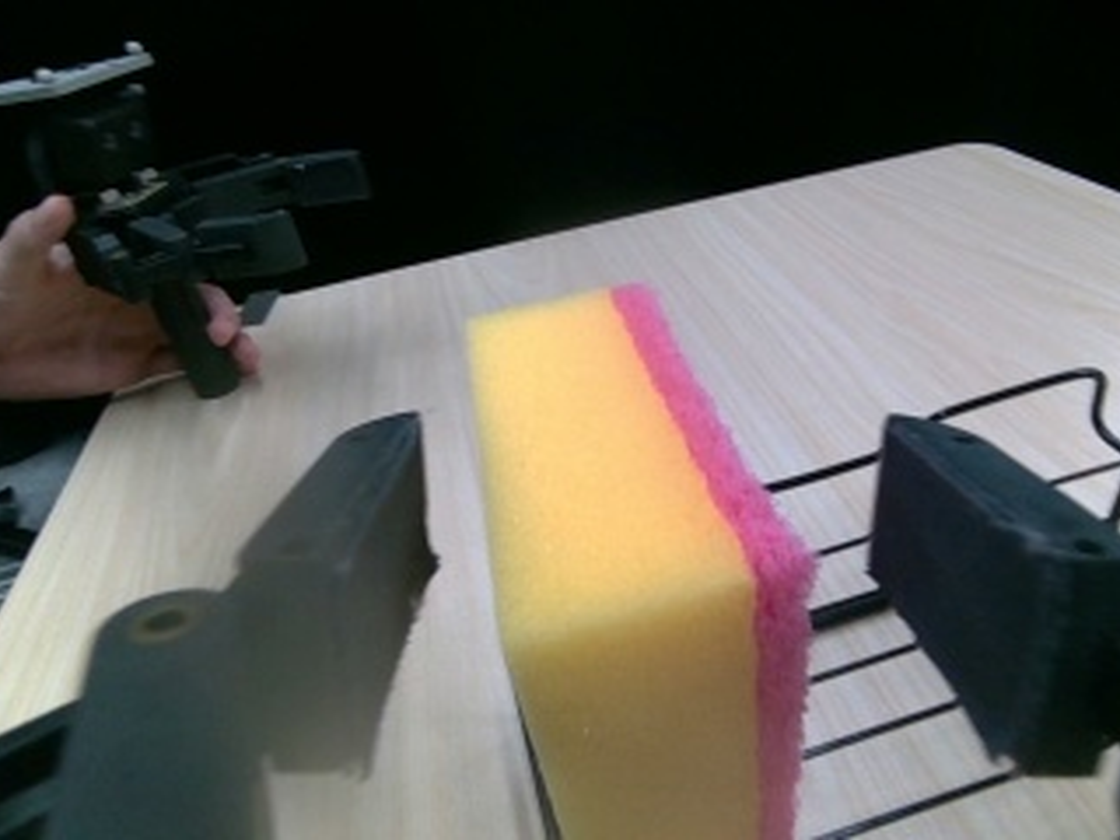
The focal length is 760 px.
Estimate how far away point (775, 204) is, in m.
0.50
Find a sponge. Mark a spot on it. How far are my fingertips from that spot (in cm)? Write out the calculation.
Where the fingertips would meet: pixel (643, 463), depth ≈ 11.2 cm
Sponge: pixel (649, 554), depth ≈ 7.5 cm
Forward = object depth - fingertip depth = 7.5 - 11.2 = -3.7 cm
Right of the fingertips ≈ -0.2 cm
Down from the fingertips ≈ 0.7 cm
Total distance = √(forward² + right² + down²) = √((-3.7)² + (-0.2)² + 0.7²) = 3.8 cm
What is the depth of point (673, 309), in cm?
40.6
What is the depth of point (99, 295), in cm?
38.2
